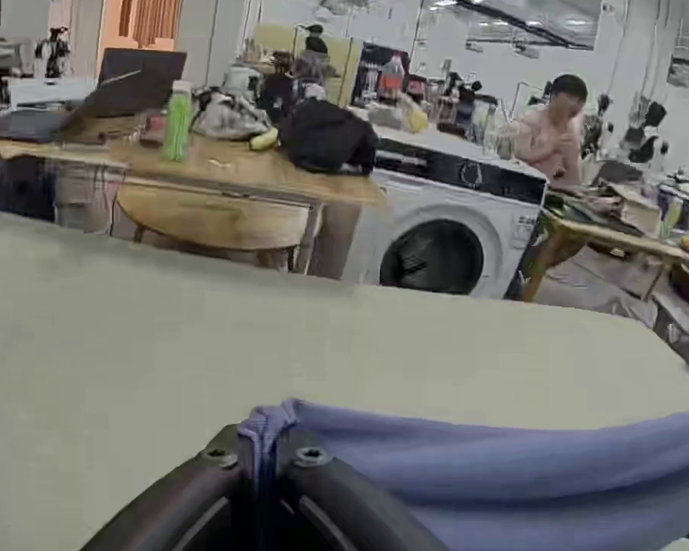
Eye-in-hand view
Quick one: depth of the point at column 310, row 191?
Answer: About 94.9 cm
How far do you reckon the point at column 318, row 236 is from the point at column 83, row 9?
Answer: About 552.7 cm
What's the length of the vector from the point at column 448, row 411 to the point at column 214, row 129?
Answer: About 91.3 cm
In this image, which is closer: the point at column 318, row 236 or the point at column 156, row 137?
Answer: The point at column 156, row 137
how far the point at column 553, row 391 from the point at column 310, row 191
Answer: About 65.5 cm
